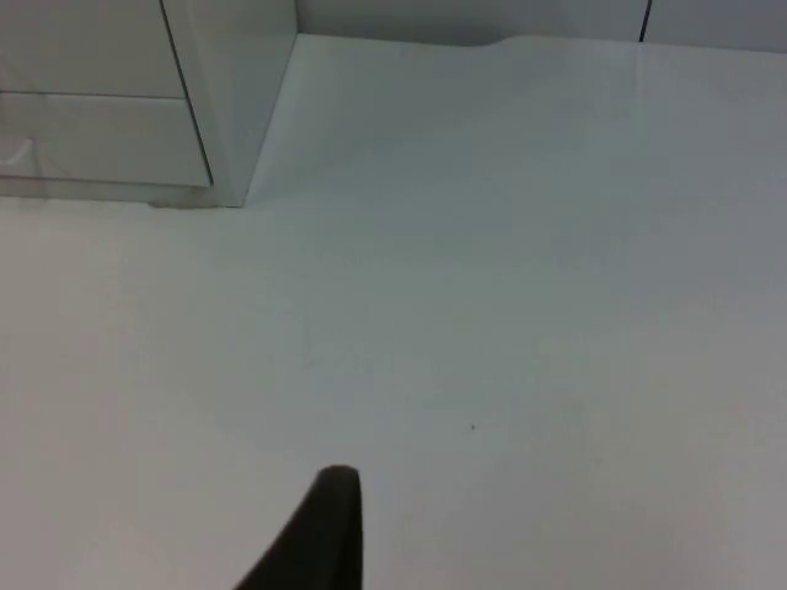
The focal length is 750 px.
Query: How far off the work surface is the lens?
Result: The camera is at 380 mm.
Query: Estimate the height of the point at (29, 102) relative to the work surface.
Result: Its height is 89 mm.
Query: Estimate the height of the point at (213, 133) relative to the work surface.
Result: It's 68 mm up.
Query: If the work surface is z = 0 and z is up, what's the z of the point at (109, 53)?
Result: Its height is 128 mm.
